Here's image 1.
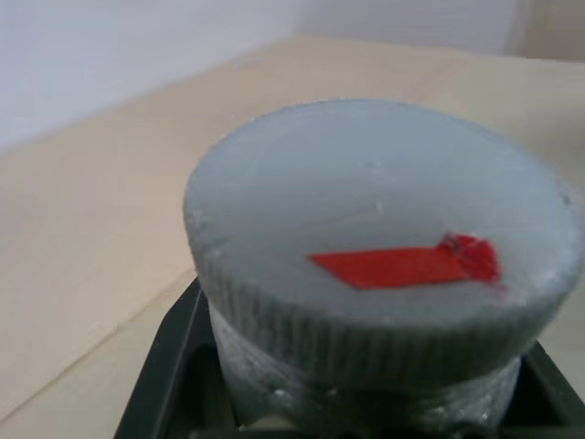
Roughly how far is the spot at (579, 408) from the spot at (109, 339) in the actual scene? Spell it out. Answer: Twenty-five centimetres
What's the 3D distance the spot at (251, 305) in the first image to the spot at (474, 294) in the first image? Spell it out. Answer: Three centimetres
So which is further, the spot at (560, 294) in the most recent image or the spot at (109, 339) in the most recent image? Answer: The spot at (109, 339) in the most recent image
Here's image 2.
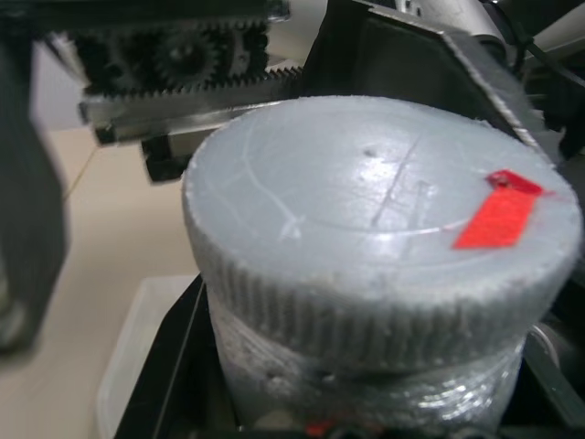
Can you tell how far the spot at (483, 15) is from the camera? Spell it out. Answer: Twenty-one centimetres
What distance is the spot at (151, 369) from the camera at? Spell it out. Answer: Six centimetres
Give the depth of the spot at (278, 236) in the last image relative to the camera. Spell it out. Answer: Five centimetres
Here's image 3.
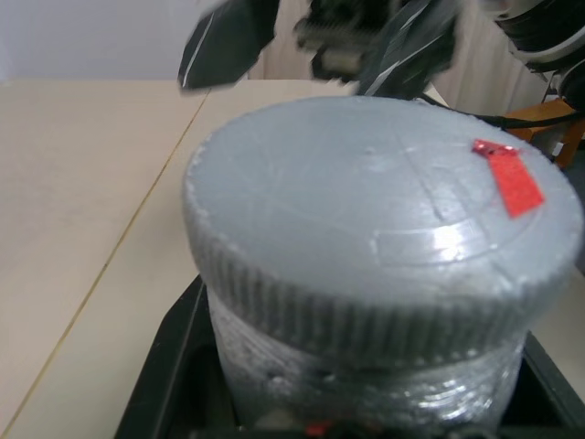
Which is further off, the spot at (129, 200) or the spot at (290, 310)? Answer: The spot at (129, 200)
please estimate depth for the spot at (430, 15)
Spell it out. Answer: Ten centimetres
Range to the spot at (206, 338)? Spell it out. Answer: Six centimetres
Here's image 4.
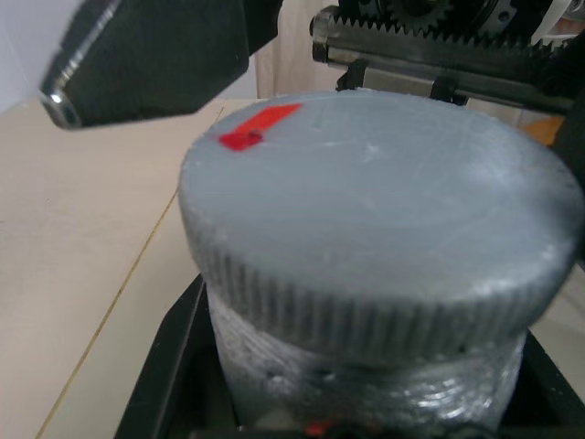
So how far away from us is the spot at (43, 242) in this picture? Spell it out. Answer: Thirty-three centimetres
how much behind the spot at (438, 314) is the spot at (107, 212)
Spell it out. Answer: Thirty-one centimetres
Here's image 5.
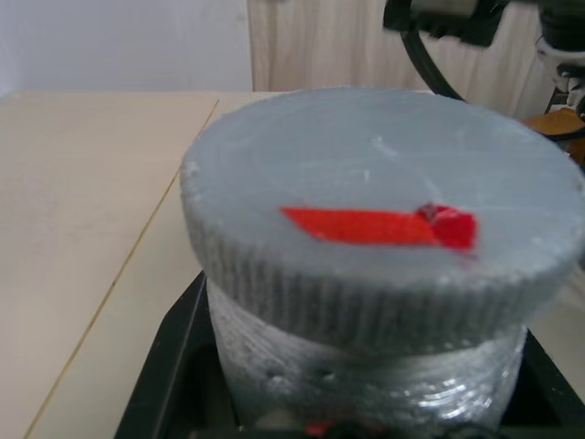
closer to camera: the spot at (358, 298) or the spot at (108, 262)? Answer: The spot at (358, 298)
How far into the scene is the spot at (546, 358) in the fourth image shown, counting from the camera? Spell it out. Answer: Six centimetres
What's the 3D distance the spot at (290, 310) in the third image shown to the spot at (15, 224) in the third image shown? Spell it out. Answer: Thirty-eight centimetres
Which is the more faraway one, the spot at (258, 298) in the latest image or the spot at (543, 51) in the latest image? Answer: The spot at (543, 51) in the latest image
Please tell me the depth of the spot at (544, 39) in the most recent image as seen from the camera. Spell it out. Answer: Twenty-two centimetres
